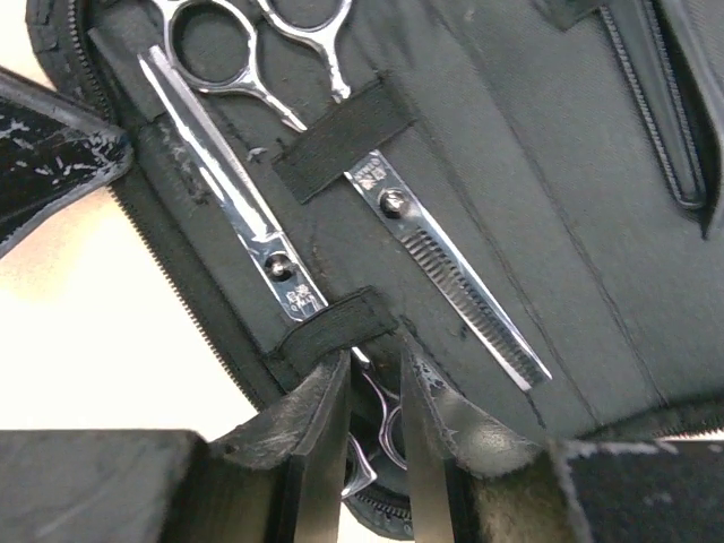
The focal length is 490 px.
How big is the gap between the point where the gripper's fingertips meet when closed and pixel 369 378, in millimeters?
5

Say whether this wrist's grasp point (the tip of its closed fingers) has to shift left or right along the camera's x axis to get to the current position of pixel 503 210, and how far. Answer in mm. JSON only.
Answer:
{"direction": "right", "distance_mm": 37}

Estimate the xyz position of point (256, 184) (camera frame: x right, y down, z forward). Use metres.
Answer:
(-0.031, -0.025, 0.144)

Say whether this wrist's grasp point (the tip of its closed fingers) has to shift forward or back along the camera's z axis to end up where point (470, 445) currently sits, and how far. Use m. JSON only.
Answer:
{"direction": "back", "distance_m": 0.073}

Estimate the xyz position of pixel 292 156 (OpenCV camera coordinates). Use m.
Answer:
(-0.020, -0.033, 0.142)

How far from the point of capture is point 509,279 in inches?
5.59

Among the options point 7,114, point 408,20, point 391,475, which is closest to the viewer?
point 7,114

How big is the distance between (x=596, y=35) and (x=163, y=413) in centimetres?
17.6

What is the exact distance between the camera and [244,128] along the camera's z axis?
0.141 metres

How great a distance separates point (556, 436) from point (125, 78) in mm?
167

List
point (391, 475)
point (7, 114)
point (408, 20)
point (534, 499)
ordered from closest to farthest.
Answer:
point (534, 499) → point (7, 114) → point (408, 20) → point (391, 475)

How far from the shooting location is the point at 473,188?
5.50 inches

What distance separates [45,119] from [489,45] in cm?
11.3

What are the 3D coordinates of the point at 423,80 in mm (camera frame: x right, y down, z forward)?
(17, -53, 136)

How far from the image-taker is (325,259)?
147 mm

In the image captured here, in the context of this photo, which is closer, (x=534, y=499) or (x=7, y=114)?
(x=534, y=499)

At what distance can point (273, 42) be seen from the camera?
135 millimetres

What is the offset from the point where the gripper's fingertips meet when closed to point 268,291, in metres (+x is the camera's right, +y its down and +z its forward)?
(-0.032, -0.022, 0.002)

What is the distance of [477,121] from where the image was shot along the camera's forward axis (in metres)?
0.137

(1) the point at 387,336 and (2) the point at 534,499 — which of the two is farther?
(1) the point at 387,336

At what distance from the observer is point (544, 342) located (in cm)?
14.4

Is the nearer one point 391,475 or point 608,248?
point 608,248

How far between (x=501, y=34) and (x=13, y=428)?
20.3 centimetres

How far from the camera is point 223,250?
0.489ft

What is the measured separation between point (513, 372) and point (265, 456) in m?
0.100

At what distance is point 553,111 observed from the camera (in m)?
0.136
